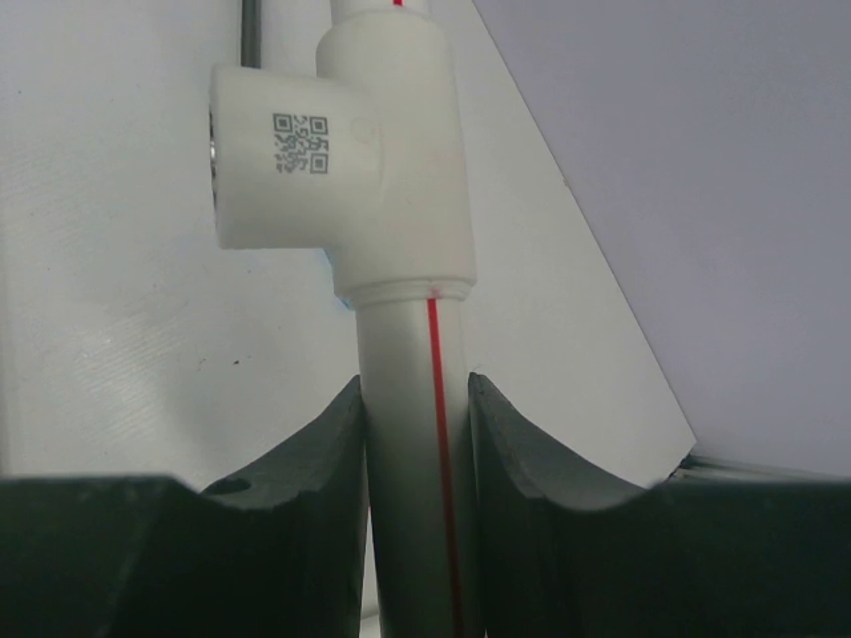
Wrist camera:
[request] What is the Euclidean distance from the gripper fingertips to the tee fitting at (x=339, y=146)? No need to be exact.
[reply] 8 centimeters
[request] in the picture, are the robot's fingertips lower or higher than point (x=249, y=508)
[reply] higher
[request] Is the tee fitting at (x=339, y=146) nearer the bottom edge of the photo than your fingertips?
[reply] no
